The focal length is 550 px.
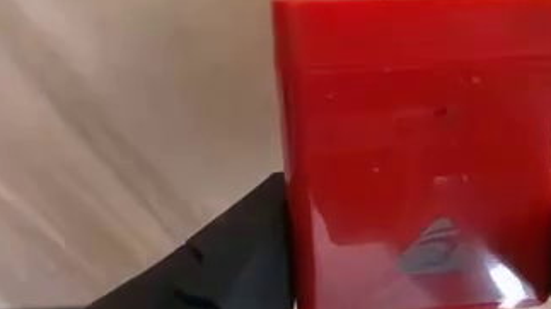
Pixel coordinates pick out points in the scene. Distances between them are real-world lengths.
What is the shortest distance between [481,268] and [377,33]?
0.140 ft

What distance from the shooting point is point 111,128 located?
139 millimetres

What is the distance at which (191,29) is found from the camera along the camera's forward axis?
128 millimetres

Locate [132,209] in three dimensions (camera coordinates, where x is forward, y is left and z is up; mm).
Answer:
(146, 34, -13)

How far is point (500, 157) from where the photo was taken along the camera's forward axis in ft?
0.263

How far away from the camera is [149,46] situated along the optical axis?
0.428ft

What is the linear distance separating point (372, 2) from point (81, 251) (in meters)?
0.108

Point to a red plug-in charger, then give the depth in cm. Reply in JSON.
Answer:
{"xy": [423, 145], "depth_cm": 8.0}

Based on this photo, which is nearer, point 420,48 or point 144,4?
point 420,48

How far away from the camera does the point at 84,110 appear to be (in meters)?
0.137

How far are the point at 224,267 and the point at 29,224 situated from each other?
0.094 metres

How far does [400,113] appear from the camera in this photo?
79 mm

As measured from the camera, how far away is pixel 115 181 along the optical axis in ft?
0.472

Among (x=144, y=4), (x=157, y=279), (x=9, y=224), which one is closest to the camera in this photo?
(x=157, y=279)

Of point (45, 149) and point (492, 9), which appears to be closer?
point (492, 9)

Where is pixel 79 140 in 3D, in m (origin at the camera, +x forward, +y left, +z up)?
(0.140, 0.045, 0.004)

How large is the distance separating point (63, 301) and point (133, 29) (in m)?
0.074

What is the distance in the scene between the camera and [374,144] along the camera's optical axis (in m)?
0.081
